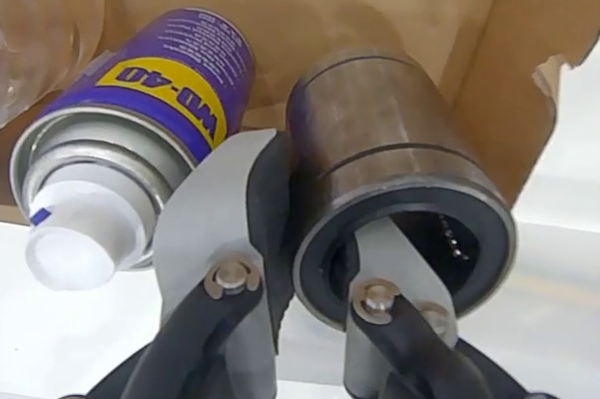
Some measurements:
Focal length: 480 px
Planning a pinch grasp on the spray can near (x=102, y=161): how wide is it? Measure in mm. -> Approx. 33 millimeters
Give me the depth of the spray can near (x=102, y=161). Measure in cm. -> Approx. 10 centimeters
